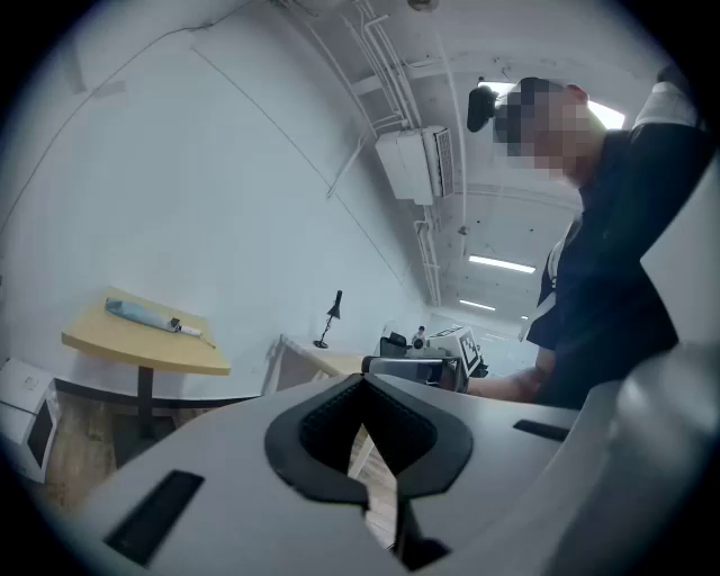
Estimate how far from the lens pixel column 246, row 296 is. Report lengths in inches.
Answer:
Its depth is about 43.0 in.
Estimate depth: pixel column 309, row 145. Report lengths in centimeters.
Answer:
I'd say 116.1 cm.
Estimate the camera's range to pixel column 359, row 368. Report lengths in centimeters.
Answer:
I'd say 117.5 cm.
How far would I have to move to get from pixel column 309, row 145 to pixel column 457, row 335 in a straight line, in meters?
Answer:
Approximately 1.686 m.
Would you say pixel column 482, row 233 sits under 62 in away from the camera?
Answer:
No
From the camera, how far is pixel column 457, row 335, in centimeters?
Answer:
Its depth is about 23.2 cm.
